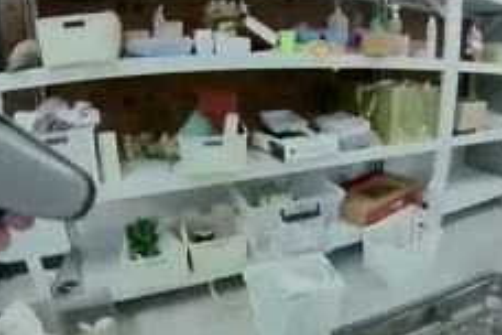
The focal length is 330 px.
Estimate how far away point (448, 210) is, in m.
1.939
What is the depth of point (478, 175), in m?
2.452
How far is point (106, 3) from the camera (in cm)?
138.8
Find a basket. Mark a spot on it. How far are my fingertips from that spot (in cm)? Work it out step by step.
Where the fingertips would meet: pixel (274, 332), depth ≈ 10.7 cm
Basket: pixel (304, 311), depth ≈ 116.7 cm
Forward = object depth - fingertip depth = 116.7 - 10.7 = 106.0 cm
Right of the fingertips ≈ 4.4 cm
Down from the fingertips ≈ 44.3 cm
Total distance = √(forward² + right² + down²) = √(106.0² + 4.4² + 44.3²) = 115.0 cm
